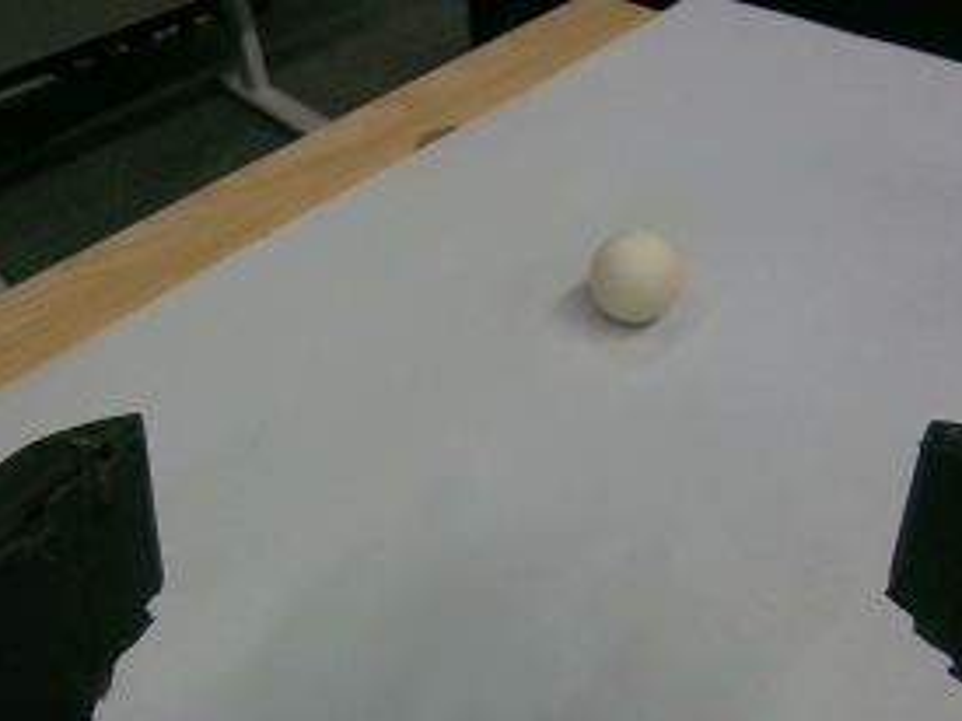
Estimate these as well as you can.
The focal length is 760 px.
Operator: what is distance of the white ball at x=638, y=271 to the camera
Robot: 31.5 cm
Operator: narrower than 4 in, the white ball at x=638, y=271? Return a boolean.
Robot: true
